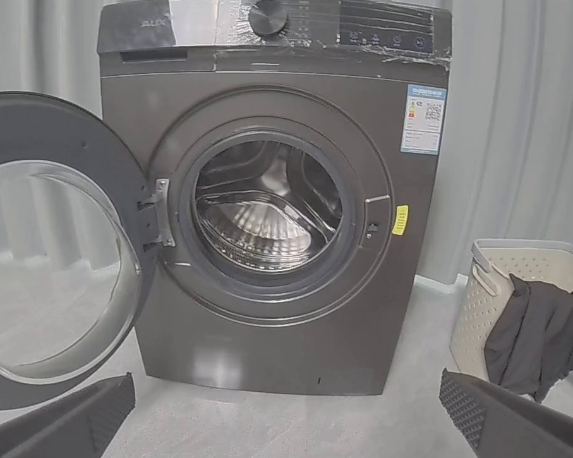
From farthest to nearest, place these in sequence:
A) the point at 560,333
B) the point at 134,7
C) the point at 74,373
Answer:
1. the point at 560,333
2. the point at 134,7
3. the point at 74,373

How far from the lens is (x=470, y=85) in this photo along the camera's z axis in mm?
965

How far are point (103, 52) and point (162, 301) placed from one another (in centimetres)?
49.1

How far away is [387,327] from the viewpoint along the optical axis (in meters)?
0.657

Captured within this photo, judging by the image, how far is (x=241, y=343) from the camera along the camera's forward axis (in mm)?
686

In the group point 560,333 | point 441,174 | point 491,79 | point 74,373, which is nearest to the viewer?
point 74,373

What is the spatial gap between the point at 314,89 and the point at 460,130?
79.9 cm

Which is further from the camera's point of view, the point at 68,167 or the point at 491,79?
the point at 491,79

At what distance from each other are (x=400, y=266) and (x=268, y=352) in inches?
13.18

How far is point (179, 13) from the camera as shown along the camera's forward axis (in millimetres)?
440

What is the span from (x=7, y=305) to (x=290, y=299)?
1074 mm

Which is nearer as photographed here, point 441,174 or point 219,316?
point 219,316

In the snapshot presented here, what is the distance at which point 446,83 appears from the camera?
46.9cm

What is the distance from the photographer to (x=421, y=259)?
1255mm

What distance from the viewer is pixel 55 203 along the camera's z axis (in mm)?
1116

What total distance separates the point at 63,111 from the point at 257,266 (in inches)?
18.08

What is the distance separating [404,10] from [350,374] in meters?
0.728

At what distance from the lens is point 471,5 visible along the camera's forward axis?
0.866m

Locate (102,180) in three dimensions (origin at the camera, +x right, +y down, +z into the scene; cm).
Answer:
(-27.0, -6.9, 44.0)

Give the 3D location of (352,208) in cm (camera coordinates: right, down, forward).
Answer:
(11.5, -3.4, 56.2)

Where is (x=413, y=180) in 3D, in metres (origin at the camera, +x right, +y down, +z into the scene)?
(0.216, -0.080, 0.534)

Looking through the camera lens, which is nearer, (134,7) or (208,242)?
(134,7)

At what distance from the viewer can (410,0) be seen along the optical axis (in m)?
0.868
